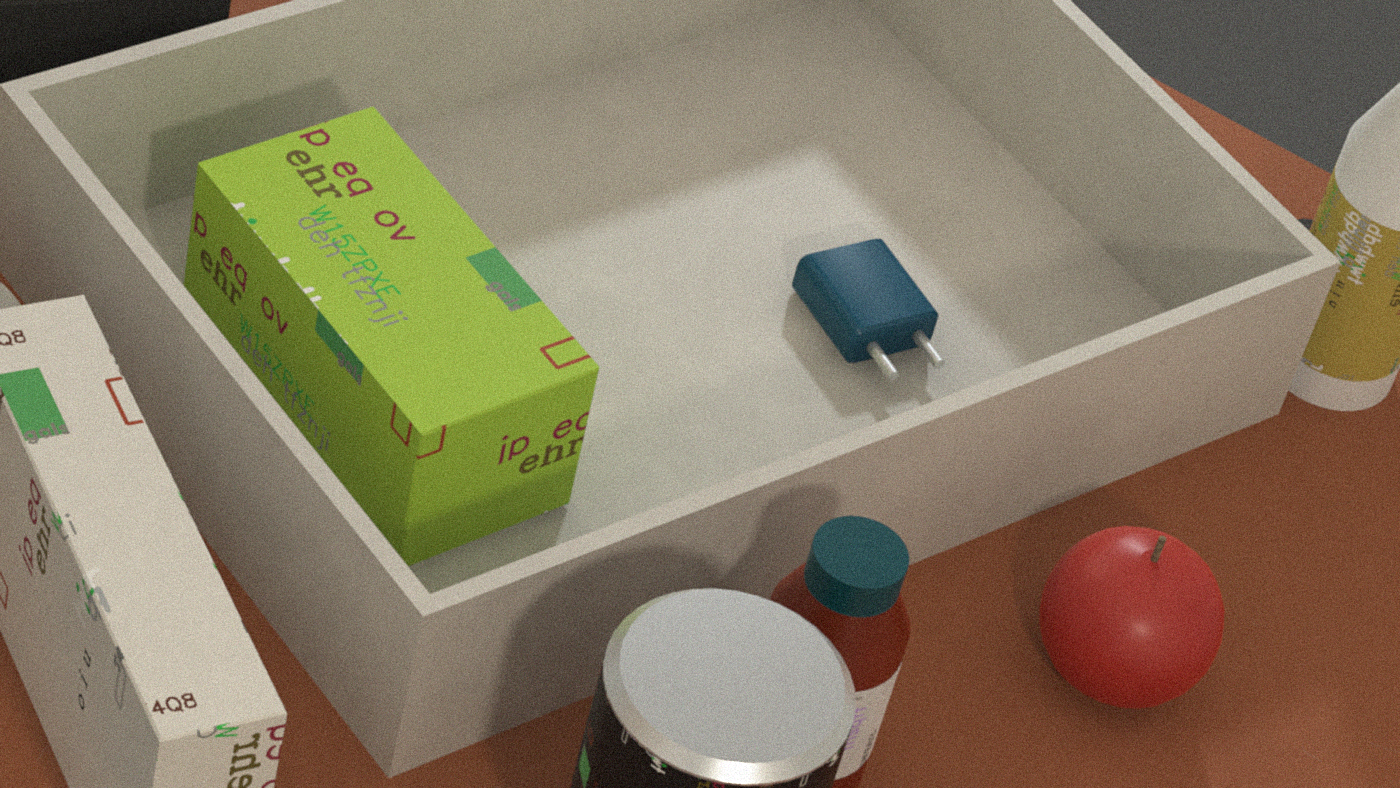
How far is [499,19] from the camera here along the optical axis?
145.8cm

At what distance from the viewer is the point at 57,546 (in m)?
1.193

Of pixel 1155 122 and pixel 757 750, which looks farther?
pixel 1155 122

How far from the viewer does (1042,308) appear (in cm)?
146.5

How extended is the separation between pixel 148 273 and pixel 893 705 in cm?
27.7

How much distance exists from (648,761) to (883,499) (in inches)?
8.08

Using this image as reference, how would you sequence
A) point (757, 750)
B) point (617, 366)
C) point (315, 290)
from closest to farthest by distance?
point (757, 750) < point (315, 290) < point (617, 366)

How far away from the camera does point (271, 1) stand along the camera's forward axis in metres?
1.510

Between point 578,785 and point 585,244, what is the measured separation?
0.307 m

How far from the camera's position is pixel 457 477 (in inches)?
51.03

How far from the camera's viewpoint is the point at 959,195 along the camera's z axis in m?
1.502

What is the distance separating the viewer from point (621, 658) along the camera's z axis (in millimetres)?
1159

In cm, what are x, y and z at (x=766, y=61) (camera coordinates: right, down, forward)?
(2.5, -12.6, 153.6)

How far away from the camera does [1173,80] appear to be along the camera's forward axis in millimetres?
2999

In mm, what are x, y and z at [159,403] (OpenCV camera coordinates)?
(-174, 3, 1308)

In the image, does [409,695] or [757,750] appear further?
[409,695]

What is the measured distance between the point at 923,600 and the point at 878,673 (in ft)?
0.391

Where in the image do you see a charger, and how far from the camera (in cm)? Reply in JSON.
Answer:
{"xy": [867, 303], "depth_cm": 142.2}
